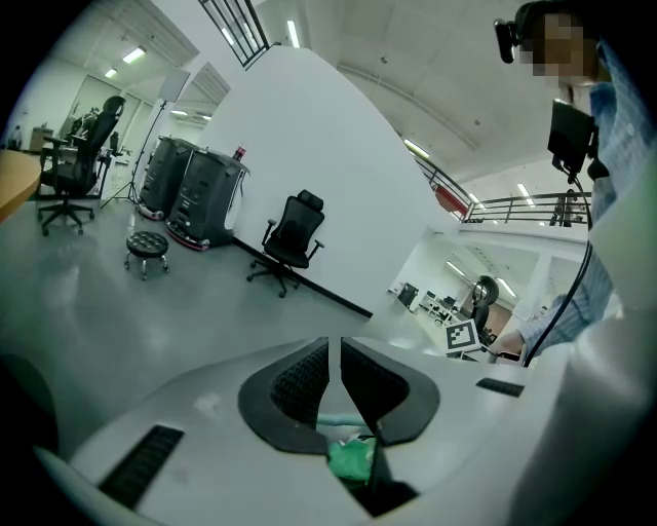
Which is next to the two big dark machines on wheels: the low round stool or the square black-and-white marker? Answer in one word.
Stool

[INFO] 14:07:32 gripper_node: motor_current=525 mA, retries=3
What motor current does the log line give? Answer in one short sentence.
The log line gives a motor current of 525 mA.

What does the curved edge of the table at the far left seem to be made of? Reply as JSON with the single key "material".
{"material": "wood"}

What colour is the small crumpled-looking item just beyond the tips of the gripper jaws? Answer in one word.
Green

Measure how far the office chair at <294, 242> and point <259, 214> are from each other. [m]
~0.66 m

